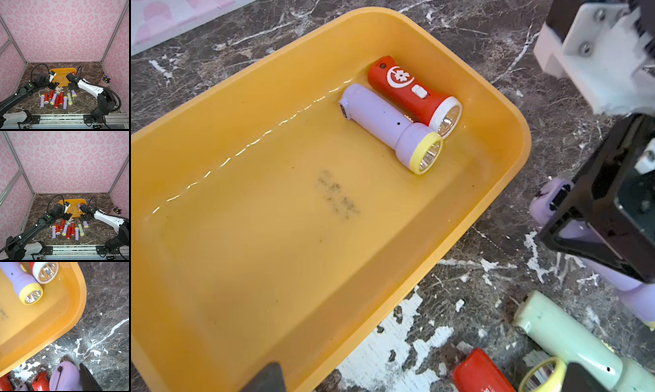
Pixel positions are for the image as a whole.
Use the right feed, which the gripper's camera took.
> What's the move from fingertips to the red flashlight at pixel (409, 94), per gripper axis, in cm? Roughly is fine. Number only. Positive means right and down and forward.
(-1, -1, 31)
